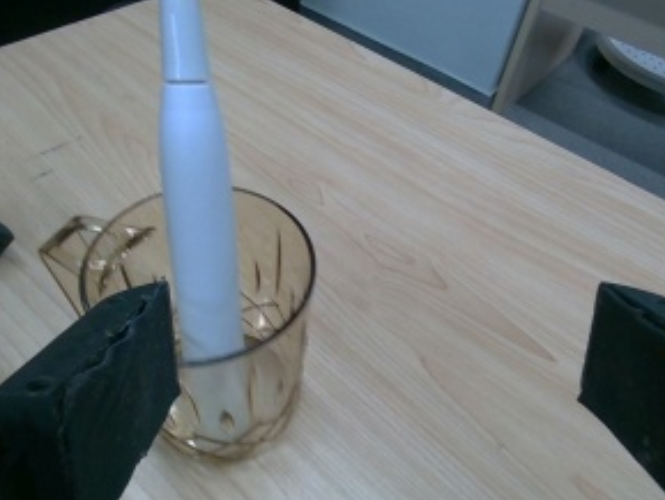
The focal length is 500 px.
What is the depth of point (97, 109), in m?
0.375
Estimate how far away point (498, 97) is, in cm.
138.2
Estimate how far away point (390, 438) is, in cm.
23.9
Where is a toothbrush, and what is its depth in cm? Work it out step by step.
Pixel: (196, 187)
Edge pixels: (165, 221), (234, 215)
Size in pixels = √((234 − 165)² + (221 − 215)²) = 69 px
True size ≈ 2.4 cm
Distance from the camera = focal length × true size / size in pixels = 500 × 2.4 / 69 = 17.4 cm
